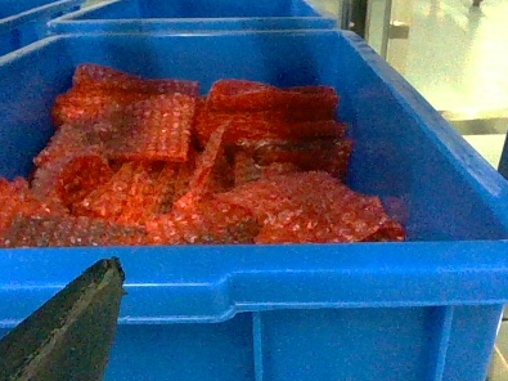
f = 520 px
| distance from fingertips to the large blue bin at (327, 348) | 3.9 in |
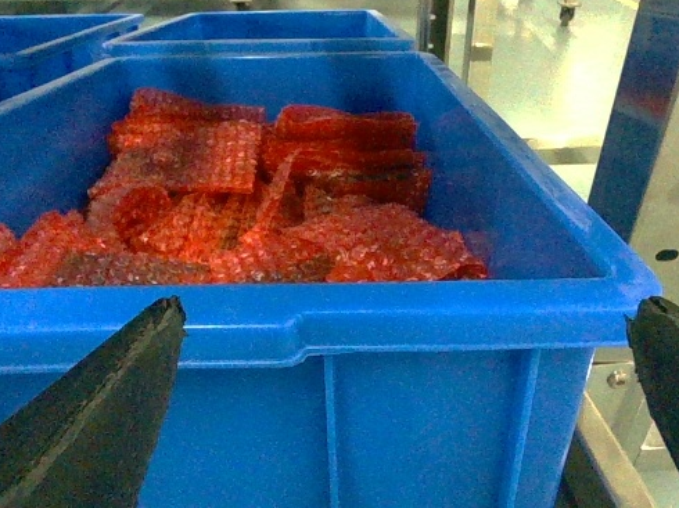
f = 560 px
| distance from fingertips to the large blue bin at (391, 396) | 3.9 in |
